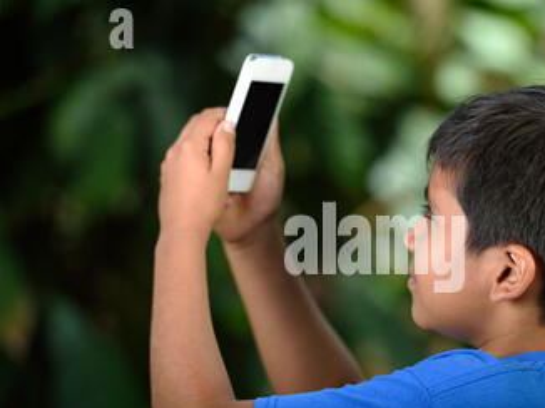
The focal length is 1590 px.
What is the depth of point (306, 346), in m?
1.332
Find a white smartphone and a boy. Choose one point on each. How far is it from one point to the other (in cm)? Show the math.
White smartphone: at (254, 112), depth ≈ 128.2 cm
Boy: at (512, 308), depth ≈ 119.4 cm
Offset across the image ≈ 25.3 cm
Depth offset = 128.2 − 119.4 = 8.8 cm
Straight-line distance = √(offset across the image² + depth offset²) = √(25.3² + 8.8²) = 26.8 cm
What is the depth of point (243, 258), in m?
1.342
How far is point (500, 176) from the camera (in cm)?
118.5
